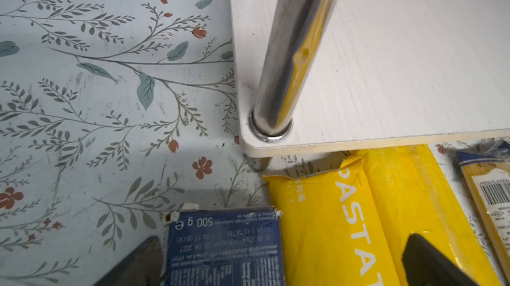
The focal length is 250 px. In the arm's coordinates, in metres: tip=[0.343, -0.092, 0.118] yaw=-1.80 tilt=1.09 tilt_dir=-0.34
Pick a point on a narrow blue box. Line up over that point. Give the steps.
Narrow blue box: pixel (225, 279)
Going straight down, the gripper lands at: (260, 263)
Gap right in the image ≈ -0.020 m
Gap up in the image ≈ -0.008 m
Image right, in the arm's axes = (cos(yaw), sin(yaw)) = (cos(-1.80), sin(-1.80)) = (-0.227, -0.974)
Image up, in the arm's axes = (-sin(yaw), cos(yaw)) = (0.974, -0.227)
Move = gap right × image right + gap up × image up = -0.020 × (-0.227, -0.974) + (-0.008) × (0.974, -0.227) = (-0.003, 0.021) m
New position = tip + move = (0.343, -0.092) + (-0.003, 0.021) = (0.340, -0.071) m
Distance to move = √((-0.003)² + 0.021²) = 0.021 m
Lined up before the move (within 0.02 m)? 0.021 ≥ 0.02, so no
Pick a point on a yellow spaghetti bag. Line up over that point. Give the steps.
Yellow spaghetti bag: pixel (342, 285)
Going straight down, the gripper lands at: (260, 263)
Gap right in the image ≈ 0.055 m
Gap up in the image ≈ -0.011 m
Image right, in the arm's axes = (cos(yaw), sin(yaw)) = (cos(-1.80), sin(-1.80)) = (-0.227, -0.974)
Image up, in the arm's axes = (-sin(yaw), cos(yaw)) = (0.974, -0.227)
Move = gap right × image right + gap up × image up = 0.055 × (-0.227, -0.974) + (-0.011) × (0.974, -0.227) = (-0.023, -0.051) m
New position = tip + move = (0.343, -0.092) + (-0.023, -0.051) = (0.320, -0.143) m
Distance to move = √((-0.023)² + (-0.051)²) = 0.056 m
Lined up before the move (within 0.02 m)? 0.056 ≥ 0.02, so no
